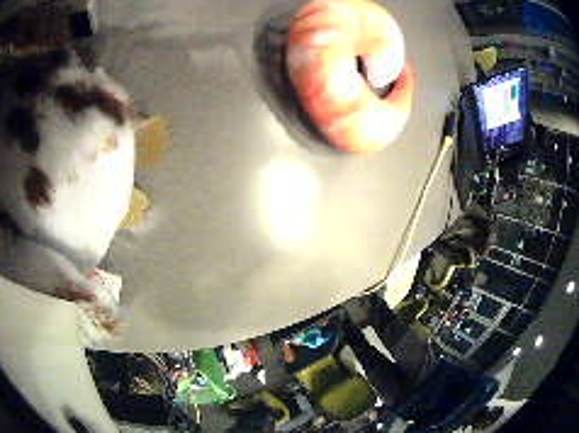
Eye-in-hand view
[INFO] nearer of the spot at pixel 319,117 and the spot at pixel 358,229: spot at pixel 319,117
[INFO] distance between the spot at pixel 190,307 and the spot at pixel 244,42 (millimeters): 188
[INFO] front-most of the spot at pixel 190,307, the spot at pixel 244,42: spot at pixel 244,42
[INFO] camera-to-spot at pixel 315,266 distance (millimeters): 169
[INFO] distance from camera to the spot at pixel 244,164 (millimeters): 105
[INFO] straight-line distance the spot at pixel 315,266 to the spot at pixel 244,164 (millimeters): 113
